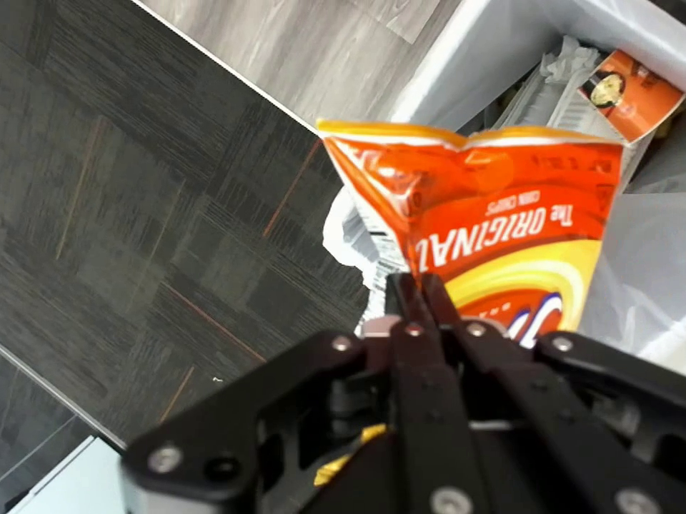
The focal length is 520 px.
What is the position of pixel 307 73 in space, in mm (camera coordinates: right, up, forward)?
(-88, 455, 1294)

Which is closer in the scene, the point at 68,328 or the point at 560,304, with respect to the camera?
the point at 560,304

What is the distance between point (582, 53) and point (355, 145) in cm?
82.4

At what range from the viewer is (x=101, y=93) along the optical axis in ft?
4.980

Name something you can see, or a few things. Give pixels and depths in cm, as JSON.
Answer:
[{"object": "whitish plastic bag", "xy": [675, 250], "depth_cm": 57.0}]

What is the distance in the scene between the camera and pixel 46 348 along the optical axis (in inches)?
81.30

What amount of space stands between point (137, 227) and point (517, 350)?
5.590 feet

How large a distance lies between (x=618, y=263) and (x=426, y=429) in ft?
2.007

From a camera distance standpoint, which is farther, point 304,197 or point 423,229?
point 304,197

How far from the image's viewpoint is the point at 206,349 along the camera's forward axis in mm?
1774

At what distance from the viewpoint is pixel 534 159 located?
17.3cm

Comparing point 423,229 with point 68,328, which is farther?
point 68,328

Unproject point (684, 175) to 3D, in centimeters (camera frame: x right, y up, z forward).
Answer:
(44.4, 10.7, 70.3)

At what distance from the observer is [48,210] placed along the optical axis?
177.3cm

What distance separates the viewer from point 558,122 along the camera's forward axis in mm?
844

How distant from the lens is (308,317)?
62.56 inches

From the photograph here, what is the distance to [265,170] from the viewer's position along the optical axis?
143.4cm

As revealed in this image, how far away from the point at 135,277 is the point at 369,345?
177.5cm
